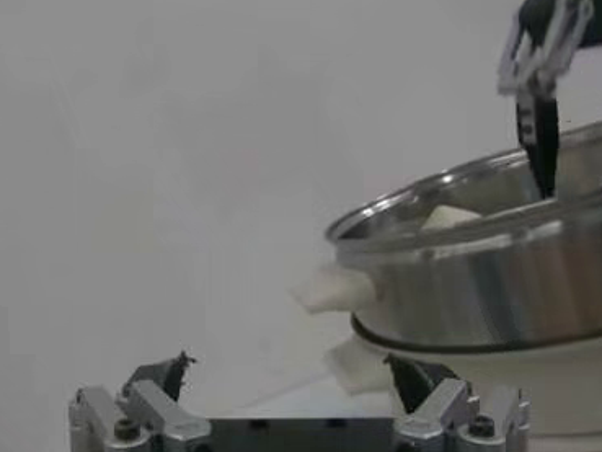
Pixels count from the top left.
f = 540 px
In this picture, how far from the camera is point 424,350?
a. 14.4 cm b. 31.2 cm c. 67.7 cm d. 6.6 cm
b

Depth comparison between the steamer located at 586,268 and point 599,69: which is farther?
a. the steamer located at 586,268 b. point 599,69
b

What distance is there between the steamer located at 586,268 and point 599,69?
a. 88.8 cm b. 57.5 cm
b

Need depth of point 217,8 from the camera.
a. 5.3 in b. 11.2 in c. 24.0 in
c

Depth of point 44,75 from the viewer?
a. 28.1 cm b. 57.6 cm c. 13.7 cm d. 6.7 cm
b

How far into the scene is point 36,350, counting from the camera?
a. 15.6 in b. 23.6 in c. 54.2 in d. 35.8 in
b

